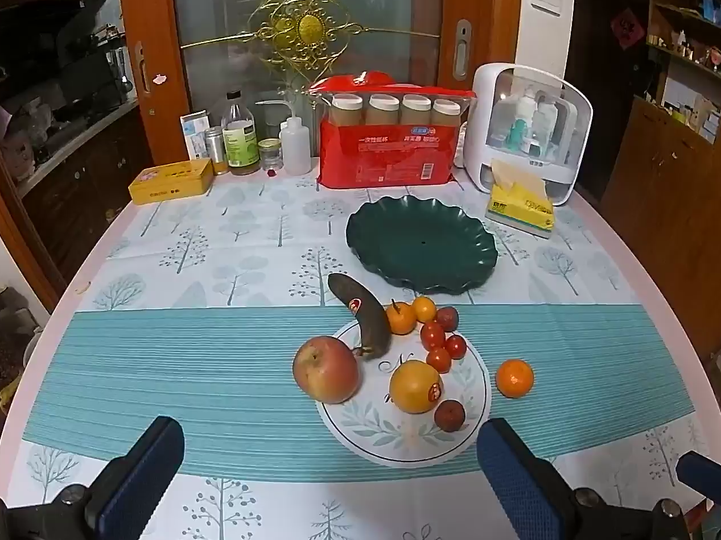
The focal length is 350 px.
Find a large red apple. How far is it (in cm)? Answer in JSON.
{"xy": [326, 371], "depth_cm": 33.4}
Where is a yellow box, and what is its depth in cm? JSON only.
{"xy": [178, 178], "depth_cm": 65.9}
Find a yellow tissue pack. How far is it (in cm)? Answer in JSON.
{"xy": [519, 202], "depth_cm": 55.9}
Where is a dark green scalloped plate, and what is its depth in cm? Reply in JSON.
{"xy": [421, 245], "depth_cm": 53.9}
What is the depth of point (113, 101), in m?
1.603
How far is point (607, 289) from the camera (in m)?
0.480
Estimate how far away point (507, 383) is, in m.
0.352
